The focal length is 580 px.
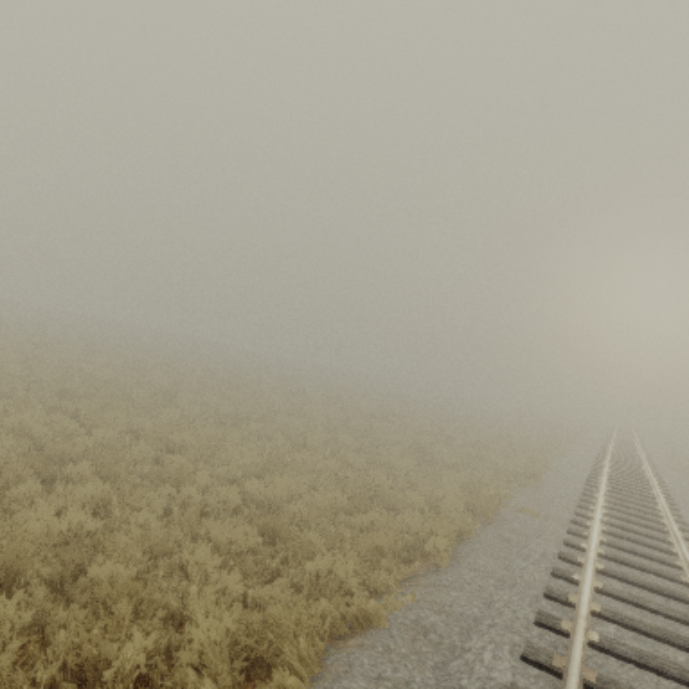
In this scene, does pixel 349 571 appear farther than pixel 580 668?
Yes

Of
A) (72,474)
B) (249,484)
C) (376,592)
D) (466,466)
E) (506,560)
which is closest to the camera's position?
(376,592)

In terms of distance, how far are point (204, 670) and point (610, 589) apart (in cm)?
647

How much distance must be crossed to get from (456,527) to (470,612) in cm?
321

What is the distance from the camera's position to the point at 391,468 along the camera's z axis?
16433mm

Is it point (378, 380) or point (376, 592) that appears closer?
point (376, 592)

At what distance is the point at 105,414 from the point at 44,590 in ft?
28.0

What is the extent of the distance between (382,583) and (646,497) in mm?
14225

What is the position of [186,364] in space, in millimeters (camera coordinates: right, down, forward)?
(-8520, 1083, 29996)

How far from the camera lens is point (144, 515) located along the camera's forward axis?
828 cm

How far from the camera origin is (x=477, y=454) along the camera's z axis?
23029mm

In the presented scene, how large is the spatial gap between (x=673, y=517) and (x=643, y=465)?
45.1 ft

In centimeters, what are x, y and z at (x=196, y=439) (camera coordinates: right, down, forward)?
(-373, 238, 1420)

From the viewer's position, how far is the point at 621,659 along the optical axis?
6.88 m

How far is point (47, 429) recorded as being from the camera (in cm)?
1144

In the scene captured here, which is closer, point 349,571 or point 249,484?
point 349,571

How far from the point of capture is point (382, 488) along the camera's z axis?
1314cm

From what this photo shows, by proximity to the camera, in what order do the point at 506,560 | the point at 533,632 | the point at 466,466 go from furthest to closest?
the point at 466,466
the point at 506,560
the point at 533,632

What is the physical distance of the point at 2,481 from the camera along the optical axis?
8.31 m

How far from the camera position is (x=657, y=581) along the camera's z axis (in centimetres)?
1031

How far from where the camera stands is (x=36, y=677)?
186 inches

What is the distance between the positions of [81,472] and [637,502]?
1525 centimetres
